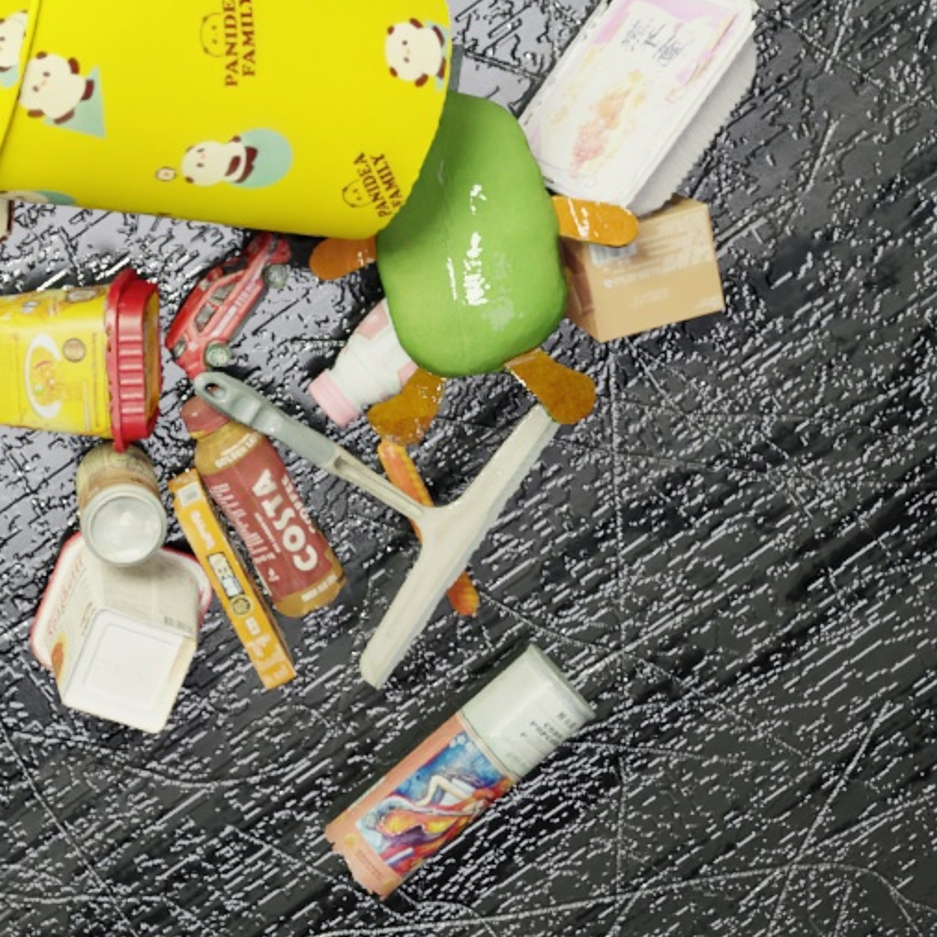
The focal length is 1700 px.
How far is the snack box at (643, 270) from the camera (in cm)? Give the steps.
Edge pixels: (567, 293), (716, 253)
Actual size across the line of sight ≈ 11.0 cm
Apparent size = sqrt((716 - 567)^2 + (293 - 253)^2) = 154 px
Depth = focal length * actual size / apparent size = 1700 * 11.0 / 154 = 121.4 cm
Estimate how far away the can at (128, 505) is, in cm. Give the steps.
Edge pixels: (130, 446), (129, 565)
Actual size across the line of sight ≈ 8.3 cm
Apparent size = sqrt((130 - 129)^2 + (565 - 446)^2) = 119 px
Depth = focal length * actual size / apparent size = 1700 * 8.3 / 119 = 118.6 cm
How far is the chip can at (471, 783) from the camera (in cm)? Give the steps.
Edge pixels: (349, 868), (565, 677)
Actual size across the line of sight ≈ 21.8 cm
Apparent size = sqrt((565 - 349)^2 + (868 - 677)^2) = 288 px
Depth = focal length * actual size / apparent size = 1700 * 21.8 / 288 = 128.7 cm
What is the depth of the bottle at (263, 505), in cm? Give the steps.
Edge pixels: (195, 395), (317, 609)
Actual size across the line of sight ≈ 17.9 cm
Apparent size = sqrt((317 - 195)^2 + (609 - 395)^2) = 246 px
Depth = focal length * actual size / apparent size = 1700 * 17.9 / 246 = 123.7 cm
